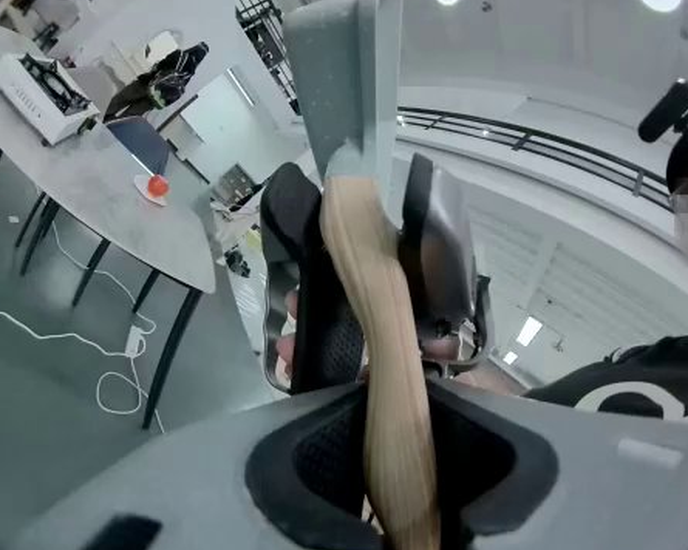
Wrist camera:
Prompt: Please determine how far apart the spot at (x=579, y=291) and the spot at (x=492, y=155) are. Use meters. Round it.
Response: 1.6

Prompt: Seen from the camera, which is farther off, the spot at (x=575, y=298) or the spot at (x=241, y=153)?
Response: spot at (x=241, y=153)

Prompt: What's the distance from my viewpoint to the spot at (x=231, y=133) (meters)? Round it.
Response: 5.3

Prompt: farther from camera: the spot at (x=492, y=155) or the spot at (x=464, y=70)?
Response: spot at (x=464, y=70)

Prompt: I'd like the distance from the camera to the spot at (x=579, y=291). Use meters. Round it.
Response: 1.6

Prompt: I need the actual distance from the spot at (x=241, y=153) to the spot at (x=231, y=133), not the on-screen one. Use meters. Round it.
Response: 0.6

